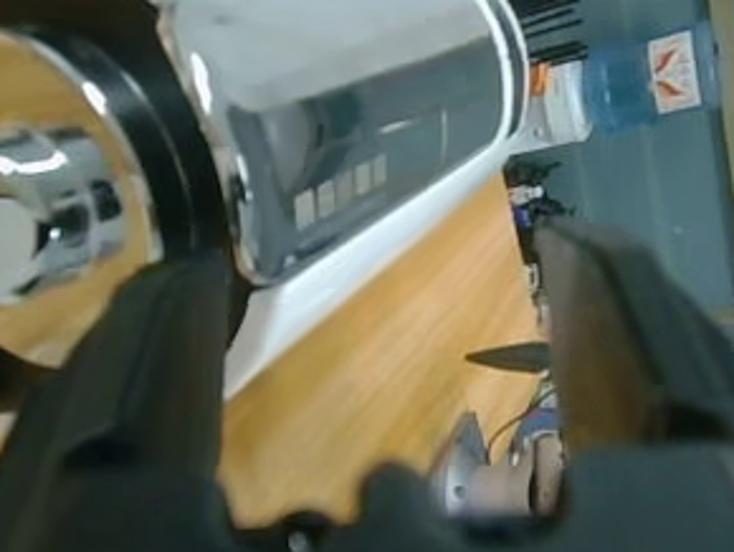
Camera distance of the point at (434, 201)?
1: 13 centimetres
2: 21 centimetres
2
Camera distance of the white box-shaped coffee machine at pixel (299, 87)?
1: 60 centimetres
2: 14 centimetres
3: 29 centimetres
2
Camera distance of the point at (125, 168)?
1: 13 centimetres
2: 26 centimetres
1
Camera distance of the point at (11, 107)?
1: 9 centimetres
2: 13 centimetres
2
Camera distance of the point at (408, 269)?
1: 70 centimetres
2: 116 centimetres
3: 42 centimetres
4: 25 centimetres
1
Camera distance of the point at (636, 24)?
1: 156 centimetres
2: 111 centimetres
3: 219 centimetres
3
